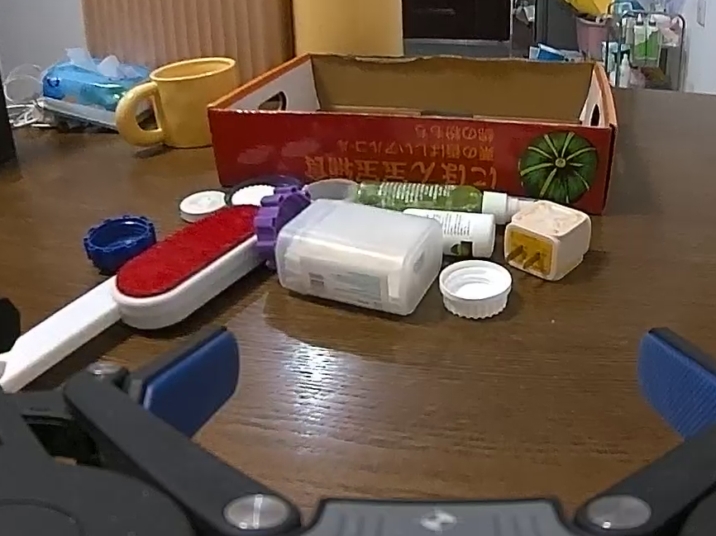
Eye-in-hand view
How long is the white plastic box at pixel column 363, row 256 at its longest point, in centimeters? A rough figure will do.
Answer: 10
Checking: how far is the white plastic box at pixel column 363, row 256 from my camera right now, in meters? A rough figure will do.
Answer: 0.34
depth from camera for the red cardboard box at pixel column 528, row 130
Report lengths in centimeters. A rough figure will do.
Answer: 44
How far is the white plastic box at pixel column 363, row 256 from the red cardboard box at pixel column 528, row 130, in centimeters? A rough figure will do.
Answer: 17
